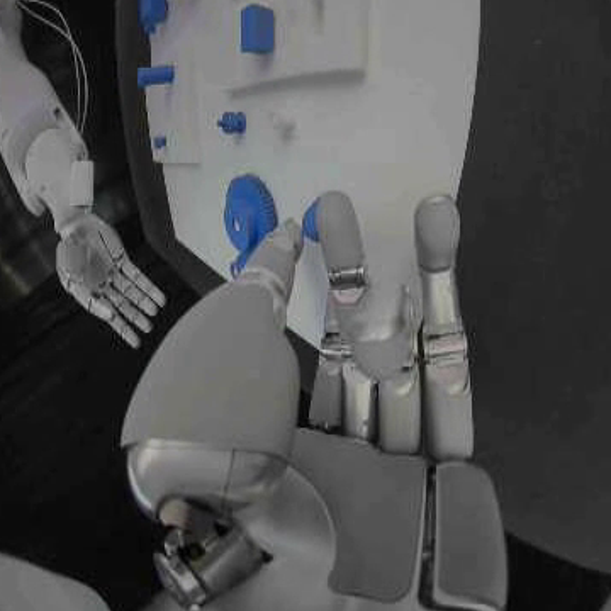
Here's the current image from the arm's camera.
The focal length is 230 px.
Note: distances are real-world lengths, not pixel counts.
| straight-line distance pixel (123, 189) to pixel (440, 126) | 1.20 m. |
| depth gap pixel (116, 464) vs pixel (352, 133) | 0.34 m. |
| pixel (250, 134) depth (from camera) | 0.15 m. |
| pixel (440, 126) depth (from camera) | 0.08 m. |
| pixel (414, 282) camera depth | 0.12 m. |
